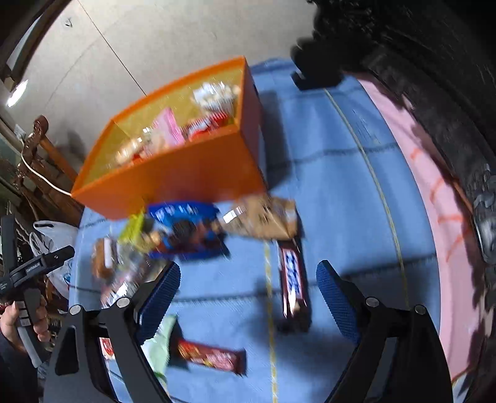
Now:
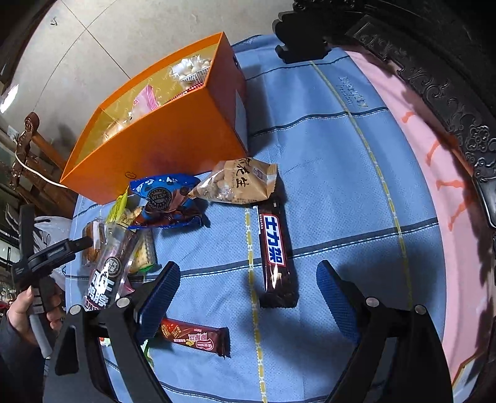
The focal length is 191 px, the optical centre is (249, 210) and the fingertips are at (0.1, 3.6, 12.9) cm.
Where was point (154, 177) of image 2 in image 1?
[174, 204]
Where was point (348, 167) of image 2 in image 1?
[360, 205]
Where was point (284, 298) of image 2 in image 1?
[299, 324]
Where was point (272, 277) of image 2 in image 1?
[290, 306]
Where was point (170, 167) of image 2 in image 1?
[188, 194]
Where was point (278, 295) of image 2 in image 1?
[294, 322]
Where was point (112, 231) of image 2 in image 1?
[127, 253]
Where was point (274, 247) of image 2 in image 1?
[292, 280]
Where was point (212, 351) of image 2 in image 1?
[229, 370]
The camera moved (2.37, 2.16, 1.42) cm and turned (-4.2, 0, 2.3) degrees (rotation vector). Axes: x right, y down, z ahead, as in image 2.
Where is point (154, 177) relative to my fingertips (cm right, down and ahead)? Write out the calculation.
Match in image 1: (174, 204)
Lens distortion: too large to triangulate
Depth ~ 21.7 cm
Right of the camera ~ -11.8 cm
Down from the camera ~ -4.2 cm
From the fingertips = (right, down, depth) - fingertips = (-11.8, -4.2, 21.7) - (0.1, 3.6, 12.9) = (-11.9, -7.8, 8.8) cm
Would closing now pinch that exact spot? no
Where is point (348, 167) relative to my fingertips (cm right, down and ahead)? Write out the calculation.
Match in image 1: (360, 205)
Lens distortion: too large to triangulate
Depth ~ 18.9 cm
Right of the camera ~ 11.2 cm
Down from the camera ~ -4.9 cm
From the fingertips = (right, down, depth) - fingertips = (11.2, -4.9, 18.9) - (0.1, 3.6, 12.9) = (11.1, -8.5, 6.0) cm
Would closing now pinch that exact spot? no
